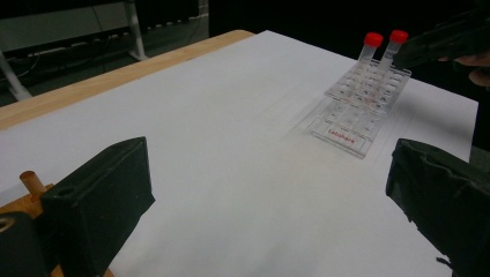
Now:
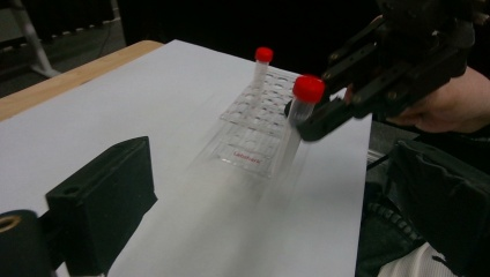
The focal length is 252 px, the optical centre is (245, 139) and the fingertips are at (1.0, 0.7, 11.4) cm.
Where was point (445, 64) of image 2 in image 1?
out of view
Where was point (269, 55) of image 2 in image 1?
[379, 40]
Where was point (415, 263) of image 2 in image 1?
out of view
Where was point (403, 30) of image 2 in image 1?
out of view
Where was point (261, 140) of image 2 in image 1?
[361, 118]
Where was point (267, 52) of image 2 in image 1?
[377, 37]
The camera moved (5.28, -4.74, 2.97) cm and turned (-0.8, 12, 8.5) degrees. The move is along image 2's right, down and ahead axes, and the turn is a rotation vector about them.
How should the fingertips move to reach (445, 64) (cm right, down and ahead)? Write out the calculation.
Same point in image 1: out of view, so can't triangulate
Estimated depth ≈ 16.7 cm
Right of the camera = (x - centre x) · depth / focal length = (445 - 245) · 16.7 / 252 = 13.3 cm
Down from the camera = (y - centre y) · depth / focal length = (64 - 139) · 16.7 / 252 = -5.0 cm
Offset = (right, down, depth) - fingertips = (13.3, -5.0, 16.7) - (1.0, 0.7, 11.4) = (12.3, -5.7, 5.3) cm
Between the fingers? no
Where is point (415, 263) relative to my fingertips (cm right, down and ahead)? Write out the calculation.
Same point in image 1: out of view, so can't triangulate
Estimated depth ≈ 26.7 cm
Right of the camera ≈ 18.3 cm
Down from the camera ≈ 13.4 cm
Offset = (right, down, depth) - fingertips = (18.3, 13.4, 26.7) - (1.0, 0.7, 11.4) = (17.3, 12.7, 15.3) cm
Between the fingers? no
